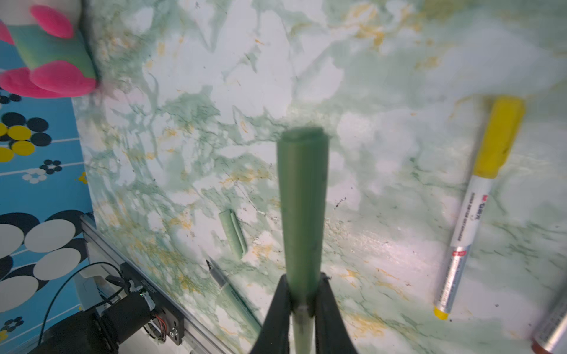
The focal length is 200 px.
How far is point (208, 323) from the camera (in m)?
0.315
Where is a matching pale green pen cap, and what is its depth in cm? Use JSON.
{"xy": [235, 237], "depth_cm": 22.7}
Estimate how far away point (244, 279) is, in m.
0.250
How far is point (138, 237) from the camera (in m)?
0.372
